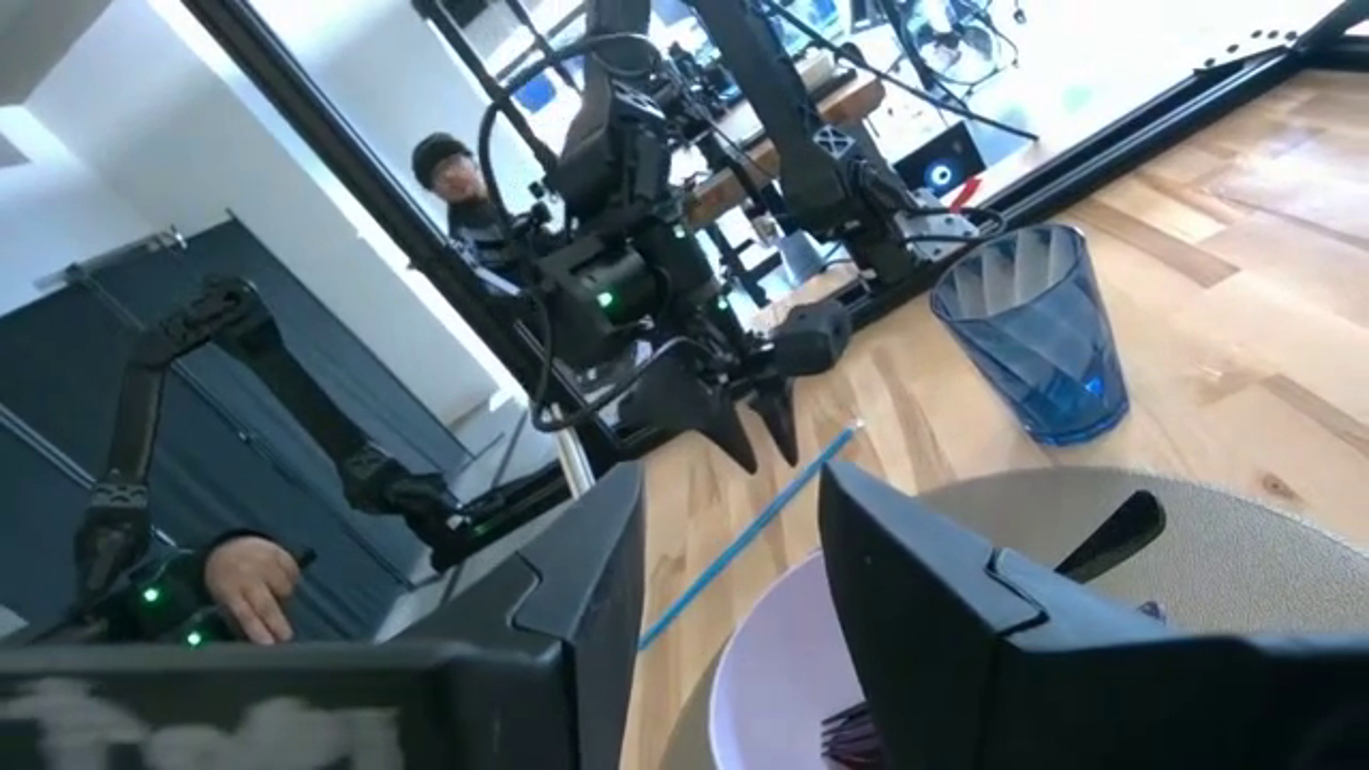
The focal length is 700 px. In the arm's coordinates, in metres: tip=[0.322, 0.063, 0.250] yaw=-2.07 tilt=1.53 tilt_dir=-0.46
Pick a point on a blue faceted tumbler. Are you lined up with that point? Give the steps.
Blue faceted tumbler: pixel (1019, 311)
Going straight down, the gripper lands: below the picture
Gap right in the picture: about 0.099 m
Gap up in the picture: about 0.263 m
Picture right, in the arm's axes = (cos(yaw), sin(yaw)) = (cos(-2.07), sin(-2.07)) = (-0.479, -0.878)
Picture up, in the arm's axes = (-sin(yaw), cos(yaw)) = (0.878, -0.479)
Move = gap right * picture right + gap up * picture up = 0.099 * (-0.479, -0.878) + 0.263 * (0.878, -0.479) = (0.183, -0.213) m
Target = tip + move = (0.322, 0.063) + (0.183, -0.213) = (0.505, -0.150) m
Length of the move = sqrt(0.183^2 + (-0.213)^2) = 0.281 m
Lined up (within 0.02 m)? 0.281 >= 0.02, so no
